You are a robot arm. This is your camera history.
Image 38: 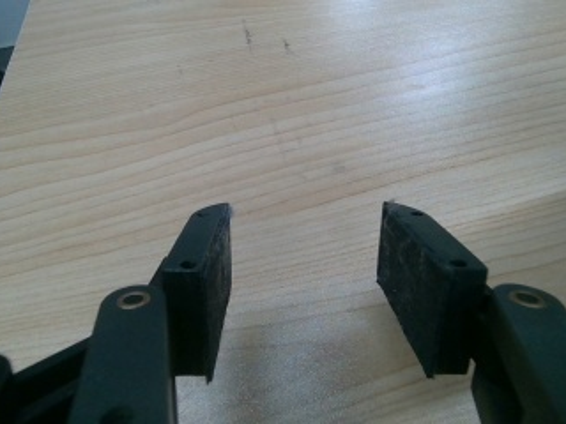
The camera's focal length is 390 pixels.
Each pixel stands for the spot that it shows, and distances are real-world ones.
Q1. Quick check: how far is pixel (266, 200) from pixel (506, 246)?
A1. About 4 inches.

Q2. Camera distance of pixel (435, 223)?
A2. About 4 inches.

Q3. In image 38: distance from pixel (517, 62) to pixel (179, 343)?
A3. About 9 inches.

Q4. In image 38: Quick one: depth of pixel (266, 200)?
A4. About 6 inches.

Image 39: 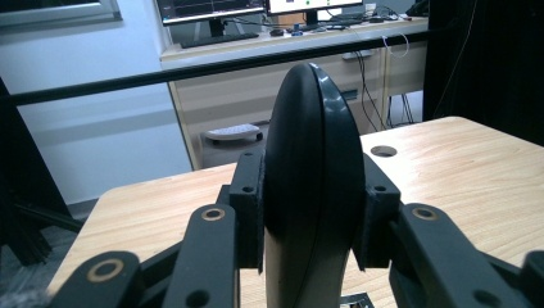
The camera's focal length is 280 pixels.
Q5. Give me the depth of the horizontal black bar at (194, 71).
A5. About 42 inches.

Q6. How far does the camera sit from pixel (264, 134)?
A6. About 84 inches.

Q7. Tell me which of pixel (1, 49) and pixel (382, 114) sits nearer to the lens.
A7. Pixel (1, 49).

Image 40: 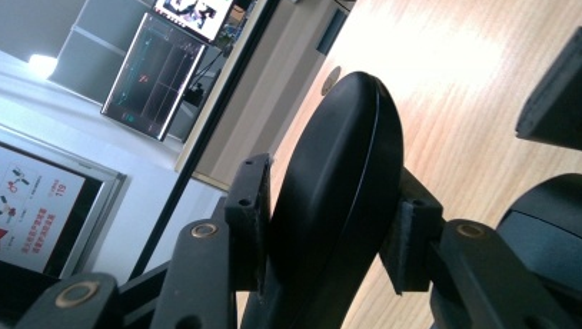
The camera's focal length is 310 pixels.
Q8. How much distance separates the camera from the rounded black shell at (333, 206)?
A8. About 3 inches.

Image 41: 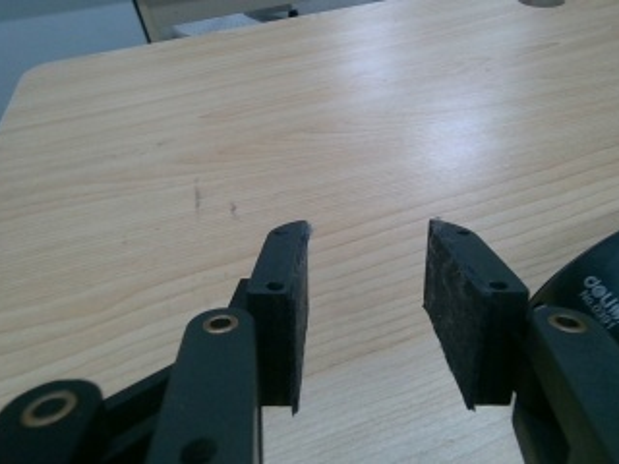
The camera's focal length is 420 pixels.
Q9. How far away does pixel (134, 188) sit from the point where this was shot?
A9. About 11 inches.

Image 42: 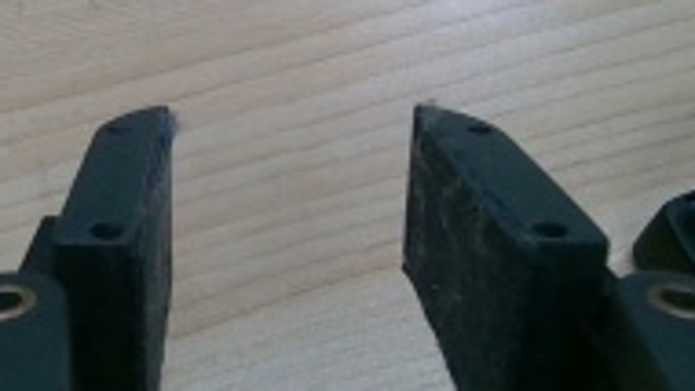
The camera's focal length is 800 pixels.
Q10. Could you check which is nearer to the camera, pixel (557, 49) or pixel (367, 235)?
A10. Pixel (367, 235).

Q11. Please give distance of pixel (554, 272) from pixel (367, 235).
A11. About 4 inches.

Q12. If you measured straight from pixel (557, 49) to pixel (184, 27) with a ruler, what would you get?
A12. About 4 inches.

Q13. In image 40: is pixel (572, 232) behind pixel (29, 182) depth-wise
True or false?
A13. False.

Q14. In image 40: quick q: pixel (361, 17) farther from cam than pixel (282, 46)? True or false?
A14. False.

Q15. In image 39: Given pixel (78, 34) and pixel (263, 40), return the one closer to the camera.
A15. Pixel (78, 34).

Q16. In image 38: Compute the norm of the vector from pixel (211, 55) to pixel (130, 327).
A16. About 8 inches.

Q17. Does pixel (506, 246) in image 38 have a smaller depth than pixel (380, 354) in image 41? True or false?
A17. True.

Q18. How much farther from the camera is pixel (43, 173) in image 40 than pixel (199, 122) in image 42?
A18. 42 inches.

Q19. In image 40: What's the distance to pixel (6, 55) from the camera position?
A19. About 75 inches.

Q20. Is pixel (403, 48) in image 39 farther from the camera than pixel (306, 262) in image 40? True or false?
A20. True.

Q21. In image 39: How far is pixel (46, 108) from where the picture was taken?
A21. About 49 inches.

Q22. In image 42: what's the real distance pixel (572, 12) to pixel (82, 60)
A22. About 5 inches.

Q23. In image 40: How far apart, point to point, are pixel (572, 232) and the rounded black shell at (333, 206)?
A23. About 4 inches.

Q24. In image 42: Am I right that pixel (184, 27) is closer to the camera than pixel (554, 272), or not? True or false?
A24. False.

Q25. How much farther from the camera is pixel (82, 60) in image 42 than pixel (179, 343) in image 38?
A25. 5 inches.

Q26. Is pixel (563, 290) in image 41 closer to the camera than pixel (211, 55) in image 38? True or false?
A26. True.

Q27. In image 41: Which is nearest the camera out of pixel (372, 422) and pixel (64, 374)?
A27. Pixel (372, 422).

